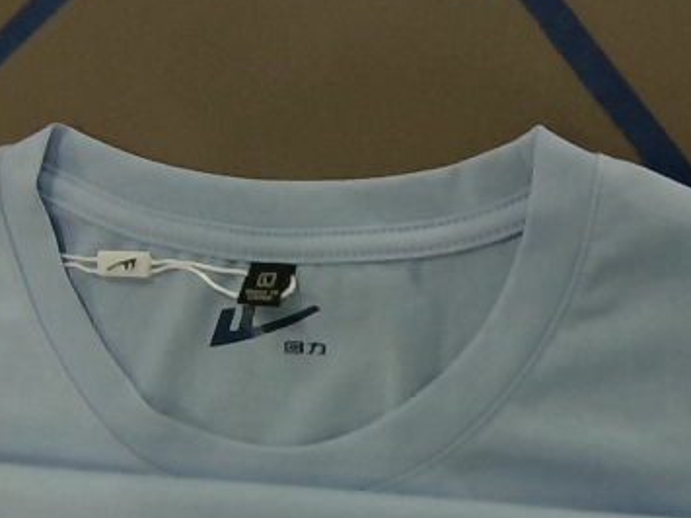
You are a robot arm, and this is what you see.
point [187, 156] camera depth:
0.29m.
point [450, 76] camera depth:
0.26m.
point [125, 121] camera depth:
0.30m.
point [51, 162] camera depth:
0.31m.
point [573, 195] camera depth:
0.24m.
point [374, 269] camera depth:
0.27m.
